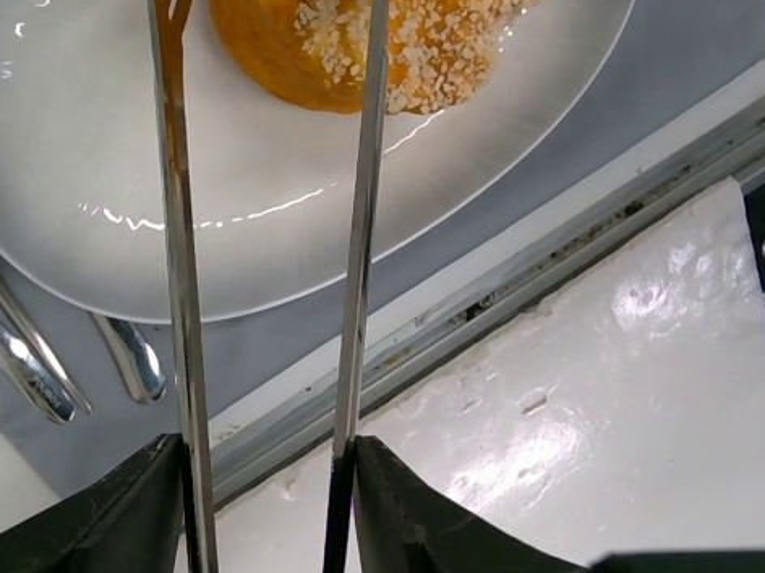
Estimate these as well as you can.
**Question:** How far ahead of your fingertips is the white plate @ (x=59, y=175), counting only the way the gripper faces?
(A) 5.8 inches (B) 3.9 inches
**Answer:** (A)

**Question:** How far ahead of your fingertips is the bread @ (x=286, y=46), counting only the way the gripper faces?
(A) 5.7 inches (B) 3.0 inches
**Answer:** (A)

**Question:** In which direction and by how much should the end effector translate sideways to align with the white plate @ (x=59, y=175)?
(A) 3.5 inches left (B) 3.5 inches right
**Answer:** (A)

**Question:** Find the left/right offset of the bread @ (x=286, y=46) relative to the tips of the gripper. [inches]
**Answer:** 0.2 inches right

